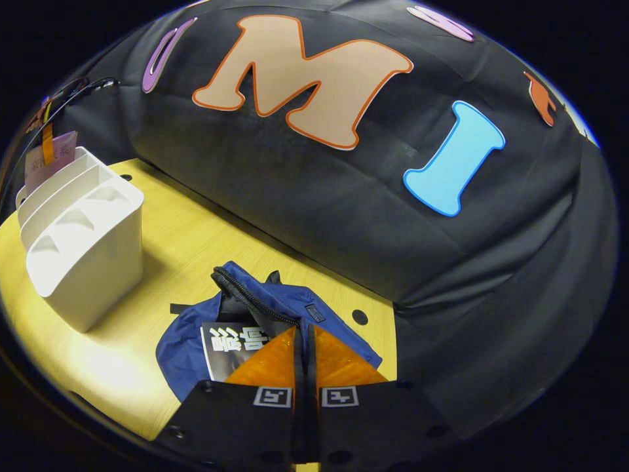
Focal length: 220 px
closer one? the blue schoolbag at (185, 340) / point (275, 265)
blue schoolbag at (185, 340)
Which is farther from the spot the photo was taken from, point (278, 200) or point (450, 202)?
point (278, 200)
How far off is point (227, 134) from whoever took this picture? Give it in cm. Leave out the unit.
37.3
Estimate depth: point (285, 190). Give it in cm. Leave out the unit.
43.4
